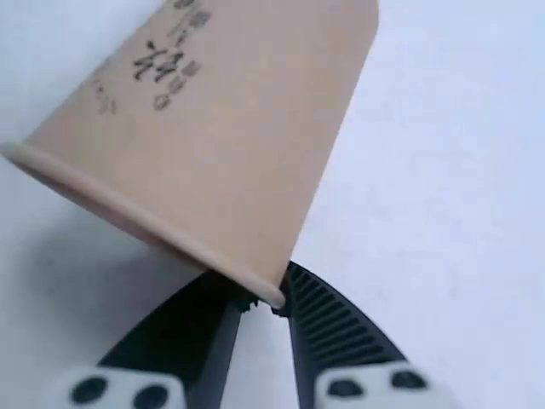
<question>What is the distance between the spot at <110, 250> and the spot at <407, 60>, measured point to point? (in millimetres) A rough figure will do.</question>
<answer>136</answer>
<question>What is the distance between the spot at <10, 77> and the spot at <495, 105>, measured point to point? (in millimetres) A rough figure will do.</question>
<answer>186</answer>
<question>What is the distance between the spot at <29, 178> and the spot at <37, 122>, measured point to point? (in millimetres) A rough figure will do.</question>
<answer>20</answer>
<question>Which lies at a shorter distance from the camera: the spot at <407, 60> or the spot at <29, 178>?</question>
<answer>spot at <29, 178></answer>
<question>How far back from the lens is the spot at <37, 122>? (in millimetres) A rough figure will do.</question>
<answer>134</answer>
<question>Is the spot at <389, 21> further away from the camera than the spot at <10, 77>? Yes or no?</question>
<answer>yes</answer>
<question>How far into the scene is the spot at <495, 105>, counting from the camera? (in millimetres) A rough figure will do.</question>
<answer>161</answer>
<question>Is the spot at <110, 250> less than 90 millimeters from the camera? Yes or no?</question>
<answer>no</answer>
